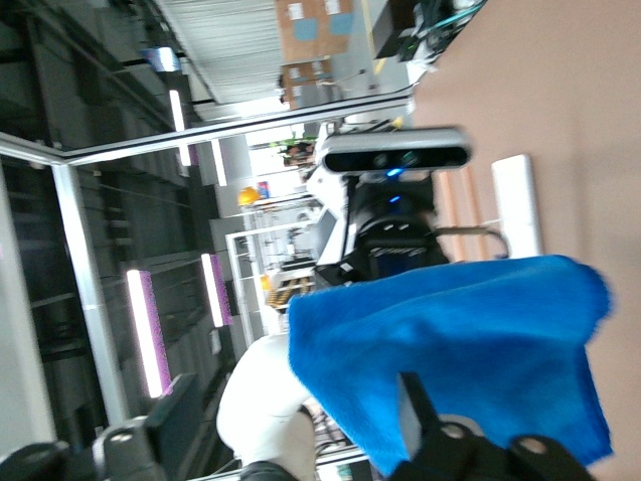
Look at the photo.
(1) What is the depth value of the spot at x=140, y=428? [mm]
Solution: roughly 116 millimetres
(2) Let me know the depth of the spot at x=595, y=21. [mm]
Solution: roughly 518 millimetres
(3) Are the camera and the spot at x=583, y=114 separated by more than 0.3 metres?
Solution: yes
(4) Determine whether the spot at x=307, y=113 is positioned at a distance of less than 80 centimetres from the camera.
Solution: no
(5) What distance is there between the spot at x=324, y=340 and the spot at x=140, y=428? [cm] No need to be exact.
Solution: roughly 8 centimetres
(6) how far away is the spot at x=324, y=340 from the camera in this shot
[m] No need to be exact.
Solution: roughly 0.18 metres
